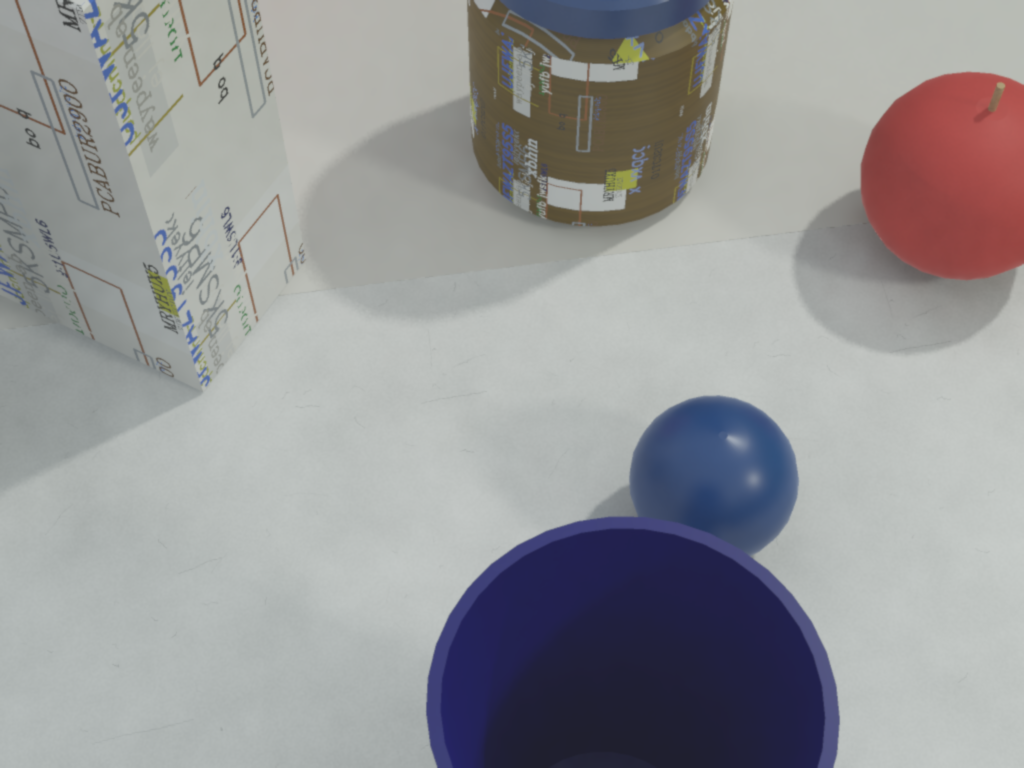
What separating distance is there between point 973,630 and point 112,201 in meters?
0.273

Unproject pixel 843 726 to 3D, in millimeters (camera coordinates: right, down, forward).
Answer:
(93, 96, 422)

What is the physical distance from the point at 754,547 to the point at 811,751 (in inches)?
4.59

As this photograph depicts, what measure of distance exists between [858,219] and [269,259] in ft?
0.664

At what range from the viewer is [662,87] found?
1.519ft

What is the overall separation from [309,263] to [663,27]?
14.6 cm

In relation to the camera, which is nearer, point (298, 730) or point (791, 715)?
point (791, 715)

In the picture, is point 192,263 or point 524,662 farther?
point 192,263

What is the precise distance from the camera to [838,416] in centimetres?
47.8

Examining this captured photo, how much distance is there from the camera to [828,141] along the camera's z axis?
542 mm

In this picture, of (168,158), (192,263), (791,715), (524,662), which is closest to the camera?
(791,715)

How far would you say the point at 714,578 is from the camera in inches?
13.22

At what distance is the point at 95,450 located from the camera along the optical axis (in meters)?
0.471

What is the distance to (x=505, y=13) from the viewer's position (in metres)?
0.456

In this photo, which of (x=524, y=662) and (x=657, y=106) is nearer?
(x=524, y=662)

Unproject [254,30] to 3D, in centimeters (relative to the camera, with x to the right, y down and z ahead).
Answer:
(-7.2, -9.9, 42.0)

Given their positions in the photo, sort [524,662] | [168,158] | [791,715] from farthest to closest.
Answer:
[168,158], [524,662], [791,715]

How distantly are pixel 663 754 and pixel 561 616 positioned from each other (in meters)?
0.072

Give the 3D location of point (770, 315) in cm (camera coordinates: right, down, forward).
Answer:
(8.6, -2.3, 50.0)

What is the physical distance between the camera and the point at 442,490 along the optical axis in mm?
463

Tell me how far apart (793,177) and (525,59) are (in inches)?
4.88

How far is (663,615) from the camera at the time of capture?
1.167 feet

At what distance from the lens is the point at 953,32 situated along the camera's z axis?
0.572 m
